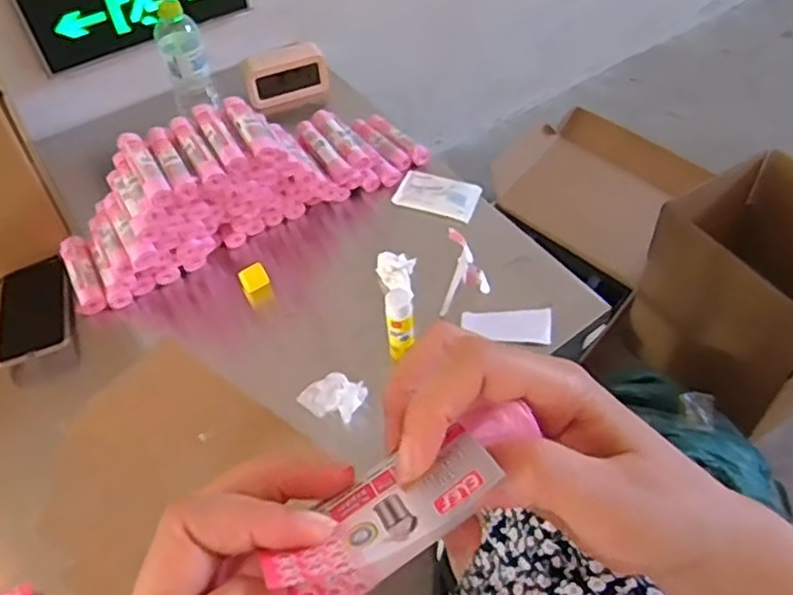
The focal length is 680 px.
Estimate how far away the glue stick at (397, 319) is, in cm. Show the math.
Edges: (396, 287), (400, 359)
Physical size ≈ 8.2 cm
Size in the image = sqrt((400 - 396)^2 + (359 - 287)^2) = 72 px
Distance from the camera = focal length * physical size / size in the image = 680 * 8.2 / 72 = 77.4 cm
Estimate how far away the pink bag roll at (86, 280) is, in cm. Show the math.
Edges: (70, 236), (96, 314)
Physical size ≈ 11.1 cm
Size in the image = sqrt((96 - 70)^2 + (314 - 236)^2) = 82 px
Distance from the camera = focal length * physical size / size in the image = 680 * 11.1 / 82 = 92.0 cm
